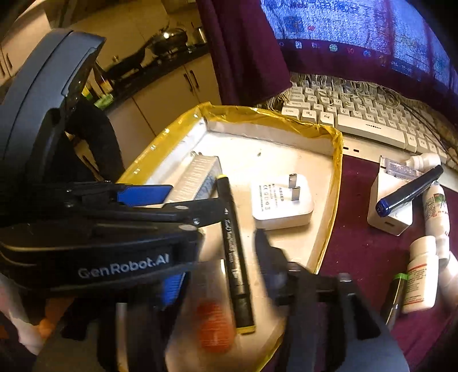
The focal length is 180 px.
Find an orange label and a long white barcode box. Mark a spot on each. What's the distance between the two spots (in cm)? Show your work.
Orange label: at (215, 323), depth: about 9.6 cm
Long white barcode box: at (197, 177), depth: about 16.6 cm
Difference in the image plane: about 10.5 cm
Depth difference = 16.6 - 9.6 = 7.0 cm
Straight-line distance = sqrt(difference in the image plane^2 + depth difference^2) = sqrt(10.5^2 + 7.0^2) = 12.6 cm
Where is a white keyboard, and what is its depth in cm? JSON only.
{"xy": [358, 120], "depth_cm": 16.0}
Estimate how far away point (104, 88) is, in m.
0.642
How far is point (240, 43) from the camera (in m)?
0.177
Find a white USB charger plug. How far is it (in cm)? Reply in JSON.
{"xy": [280, 203], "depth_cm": 13.0}
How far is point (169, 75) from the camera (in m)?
0.795
